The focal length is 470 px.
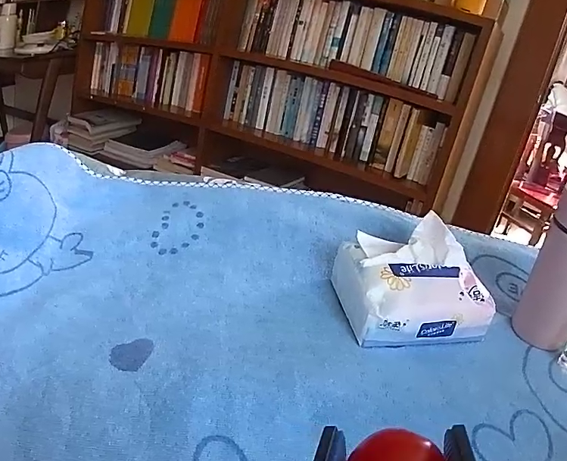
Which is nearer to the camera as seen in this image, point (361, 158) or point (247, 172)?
point (361, 158)

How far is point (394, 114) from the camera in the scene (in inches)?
50.74

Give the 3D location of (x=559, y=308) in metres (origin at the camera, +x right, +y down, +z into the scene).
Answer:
(0.252, 0.066, 0.371)

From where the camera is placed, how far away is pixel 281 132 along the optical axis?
1505mm

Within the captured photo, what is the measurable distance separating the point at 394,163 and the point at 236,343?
1088 mm

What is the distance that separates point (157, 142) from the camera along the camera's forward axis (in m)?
1.894

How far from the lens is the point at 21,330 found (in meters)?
0.305

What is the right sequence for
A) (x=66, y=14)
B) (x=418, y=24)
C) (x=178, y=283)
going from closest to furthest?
(x=178, y=283) → (x=418, y=24) → (x=66, y=14)

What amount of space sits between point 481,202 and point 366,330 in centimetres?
118.0

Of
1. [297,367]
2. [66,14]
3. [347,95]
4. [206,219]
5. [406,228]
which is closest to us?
[297,367]

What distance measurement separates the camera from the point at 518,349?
387mm

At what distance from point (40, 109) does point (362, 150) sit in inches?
55.88

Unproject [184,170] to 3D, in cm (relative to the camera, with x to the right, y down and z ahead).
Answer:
(-37.1, -22.8, 170.0)

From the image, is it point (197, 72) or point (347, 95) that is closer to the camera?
point (347, 95)

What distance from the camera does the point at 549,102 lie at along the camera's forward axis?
13.390ft

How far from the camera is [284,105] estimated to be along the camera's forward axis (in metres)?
1.474

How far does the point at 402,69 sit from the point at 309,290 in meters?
1.030

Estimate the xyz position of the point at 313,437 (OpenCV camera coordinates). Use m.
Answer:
(0.015, 0.128, 0.271)

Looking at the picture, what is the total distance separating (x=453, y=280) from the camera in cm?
37.7

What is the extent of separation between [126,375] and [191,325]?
69mm

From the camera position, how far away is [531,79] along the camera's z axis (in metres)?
1.209

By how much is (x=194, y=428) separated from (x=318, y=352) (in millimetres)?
117

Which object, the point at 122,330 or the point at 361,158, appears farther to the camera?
the point at 361,158
